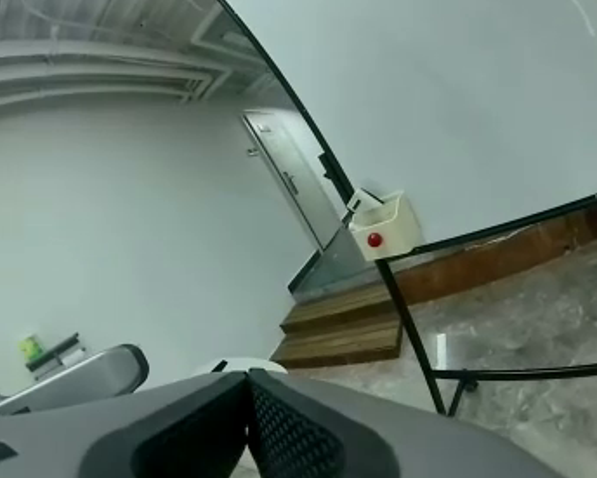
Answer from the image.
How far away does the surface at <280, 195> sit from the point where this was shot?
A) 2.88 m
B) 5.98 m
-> A)
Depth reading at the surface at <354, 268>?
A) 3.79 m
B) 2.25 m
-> B)
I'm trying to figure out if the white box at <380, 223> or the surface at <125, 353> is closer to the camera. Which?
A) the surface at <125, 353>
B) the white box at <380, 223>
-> A)
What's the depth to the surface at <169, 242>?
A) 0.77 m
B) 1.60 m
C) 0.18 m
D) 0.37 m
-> B)
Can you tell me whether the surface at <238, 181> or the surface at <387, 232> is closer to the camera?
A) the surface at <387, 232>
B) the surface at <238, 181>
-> A)
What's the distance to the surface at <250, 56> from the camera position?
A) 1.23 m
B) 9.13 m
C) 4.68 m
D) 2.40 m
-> D)
